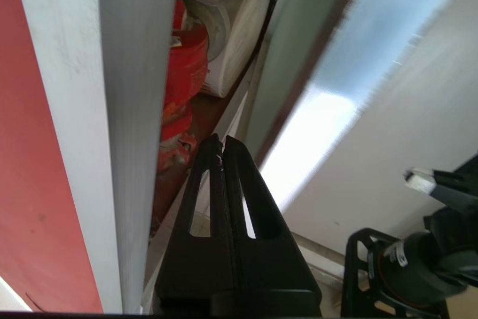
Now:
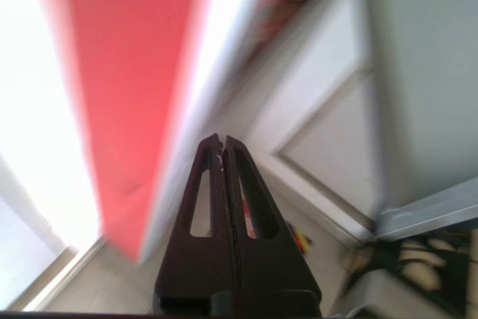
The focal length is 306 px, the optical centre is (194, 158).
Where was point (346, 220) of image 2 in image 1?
[329, 265]
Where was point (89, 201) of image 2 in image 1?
out of view
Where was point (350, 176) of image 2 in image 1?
[315, 222]
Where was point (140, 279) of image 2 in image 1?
out of view
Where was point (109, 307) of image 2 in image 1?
out of view
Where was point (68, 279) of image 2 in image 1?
out of view
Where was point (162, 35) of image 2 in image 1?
[57, 249]
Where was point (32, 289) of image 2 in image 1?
out of view
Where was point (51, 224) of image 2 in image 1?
out of view
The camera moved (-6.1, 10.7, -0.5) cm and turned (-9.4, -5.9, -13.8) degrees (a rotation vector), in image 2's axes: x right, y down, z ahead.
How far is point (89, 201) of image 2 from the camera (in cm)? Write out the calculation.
Same point in image 1: out of view, so can't triangulate
Depth: about 73.2 cm
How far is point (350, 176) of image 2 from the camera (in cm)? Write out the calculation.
Same point in image 1: (315, 222)
Lens distortion: small
With the camera's turn undone = (315, 222) rotated by (9.4, 5.9, 13.8) degrees = (335, 204)
Disparity in y = 204 - 176 = 28 px
Pixels from centre = 204 - 158 = 46 px
Depth = (focal length * move down - pixels from centre * move ahead) / disparity = (306 * 10.7 - 46 * (-0.5)) / 28 = (3274.2 - (-23)) / 28 = 3297.2 / 28 = 117.8 cm
